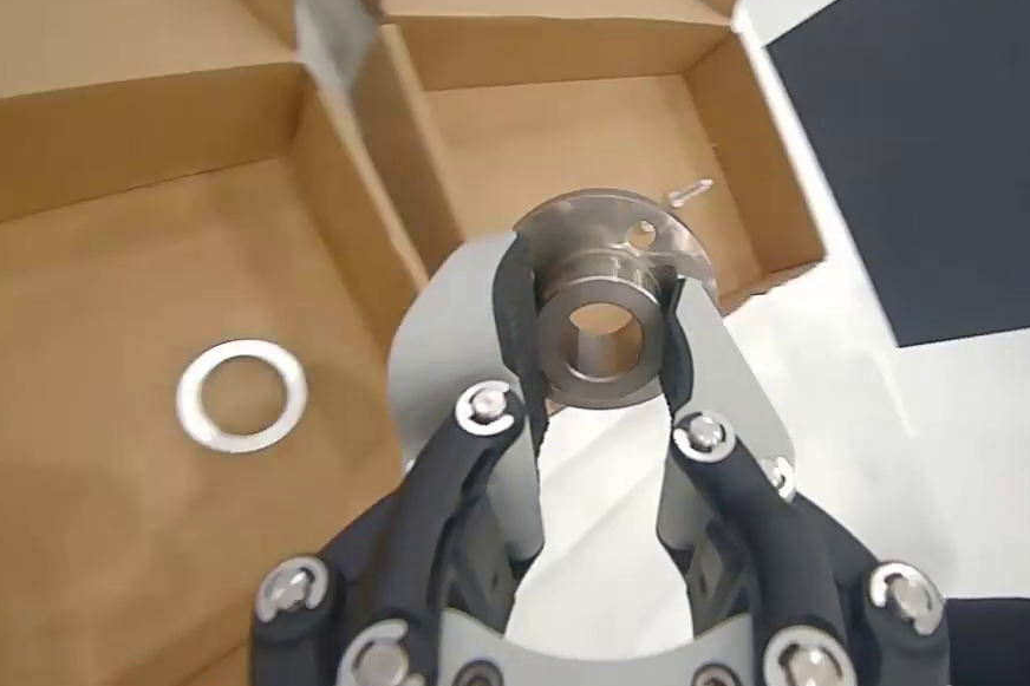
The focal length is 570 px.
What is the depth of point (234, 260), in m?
0.264
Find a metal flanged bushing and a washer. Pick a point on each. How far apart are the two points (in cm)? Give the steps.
Metal flanged bushing: at (604, 250), depth ≈ 13.6 cm
Washer: at (195, 419), depth ≈ 23.2 cm
Difference in the image plane ≈ 18.3 cm
Depth difference = 23.2 - 13.6 = 9.6 cm
Straight-line distance = √(difference in the image plane² + depth difference²) = √(18.3² + 9.6²) = 20.7 cm
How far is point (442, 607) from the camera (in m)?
0.067
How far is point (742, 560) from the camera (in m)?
0.076
